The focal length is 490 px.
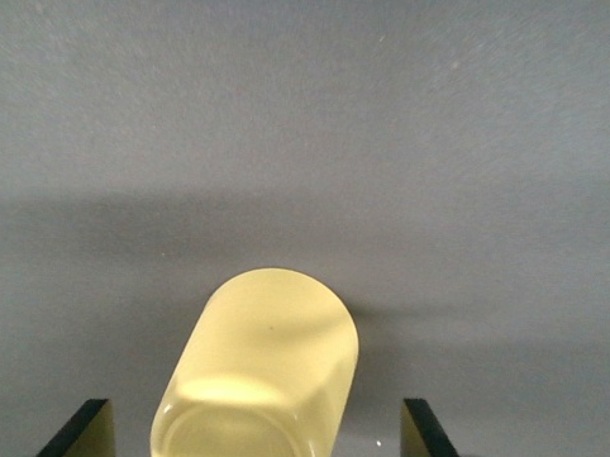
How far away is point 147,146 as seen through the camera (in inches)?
8.48

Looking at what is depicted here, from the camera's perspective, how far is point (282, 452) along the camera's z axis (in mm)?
144

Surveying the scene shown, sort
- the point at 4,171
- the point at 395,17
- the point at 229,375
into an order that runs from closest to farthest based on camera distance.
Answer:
the point at 229,375
the point at 395,17
the point at 4,171

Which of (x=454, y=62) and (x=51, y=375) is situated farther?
(x=51, y=375)

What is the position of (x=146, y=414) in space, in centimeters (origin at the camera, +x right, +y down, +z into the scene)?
(-8.2, 9.6, 24.5)

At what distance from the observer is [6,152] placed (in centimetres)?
21.9

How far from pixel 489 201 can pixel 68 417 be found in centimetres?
23.4

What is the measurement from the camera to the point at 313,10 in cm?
20.0

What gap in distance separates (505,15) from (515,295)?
117 mm

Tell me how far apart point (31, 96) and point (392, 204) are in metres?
0.168

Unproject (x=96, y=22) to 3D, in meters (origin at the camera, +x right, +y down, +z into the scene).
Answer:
(-0.089, -0.088, 0.205)

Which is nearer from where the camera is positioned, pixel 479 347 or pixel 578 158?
pixel 578 158

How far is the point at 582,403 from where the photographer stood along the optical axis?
231 mm

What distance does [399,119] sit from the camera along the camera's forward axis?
0.682 ft

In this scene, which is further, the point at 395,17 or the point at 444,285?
the point at 444,285

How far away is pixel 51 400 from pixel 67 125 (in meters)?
0.143

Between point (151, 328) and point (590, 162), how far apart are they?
20.9 centimetres

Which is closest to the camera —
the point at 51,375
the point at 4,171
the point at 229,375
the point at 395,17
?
the point at 229,375

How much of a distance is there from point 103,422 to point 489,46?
0.195 meters

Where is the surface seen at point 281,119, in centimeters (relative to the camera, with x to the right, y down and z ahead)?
(-1.0, -4.6, 21.0)

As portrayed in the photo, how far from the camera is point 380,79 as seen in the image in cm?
20.5

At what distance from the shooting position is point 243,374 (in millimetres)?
150

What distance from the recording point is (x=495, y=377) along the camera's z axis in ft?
0.757
